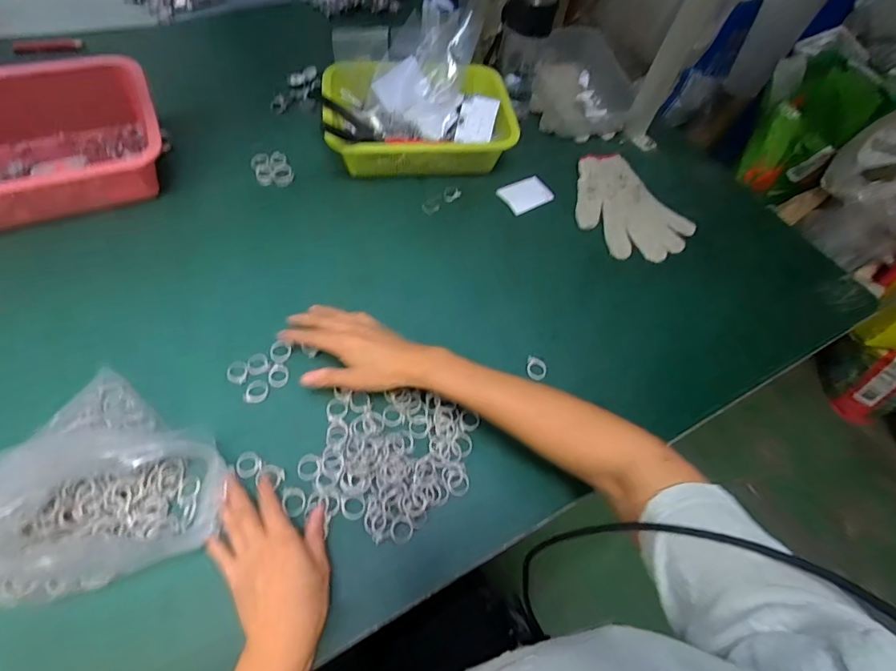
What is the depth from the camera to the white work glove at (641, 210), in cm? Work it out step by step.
Opposite edges: (578, 160), (680, 253)
Real size parallel to the image plane ≈ 20.8 cm
Apparent size = √((680 − 578)² + (253 − 160)²) = 138 px
Focal length ≈ 450 px
Depth = focal length × real size ÷ apparent size = 450 × 20.8 ÷ 138 = 67.8 cm
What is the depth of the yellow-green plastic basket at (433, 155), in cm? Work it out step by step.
Opposite edges: (323, 134), (520, 130)
Real size parallel to the image plane ≈ 29.6 cm
Apparent size = √((520 − 323)² + (134 − 130)²) = 197 px
Depth = focal length × real size ÷ apparent size = 450 × 29.6 ÷ 197 = 67.6 cm
